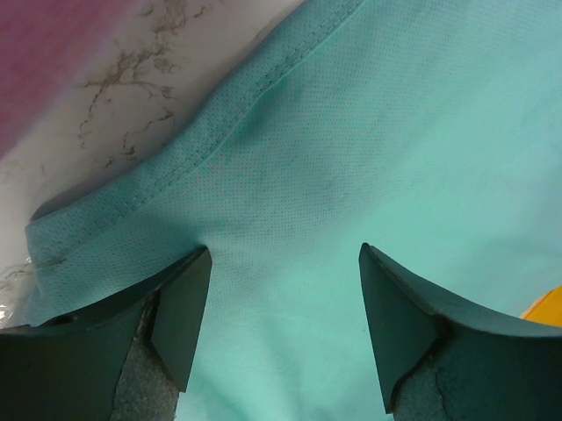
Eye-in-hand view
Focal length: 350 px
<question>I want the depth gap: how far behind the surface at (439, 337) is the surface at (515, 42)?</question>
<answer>0.106 m more distance.</answer>
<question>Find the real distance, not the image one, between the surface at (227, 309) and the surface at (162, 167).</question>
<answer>They're about 0.085 m apart.</answer>
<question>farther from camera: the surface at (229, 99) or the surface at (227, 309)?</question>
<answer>The surface at (227, 309) is farther.</answer>
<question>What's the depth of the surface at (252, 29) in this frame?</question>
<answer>0.113 m from the camera.</answer>
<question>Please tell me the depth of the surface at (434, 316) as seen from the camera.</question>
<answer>Roughly 0.075 m.</answer>
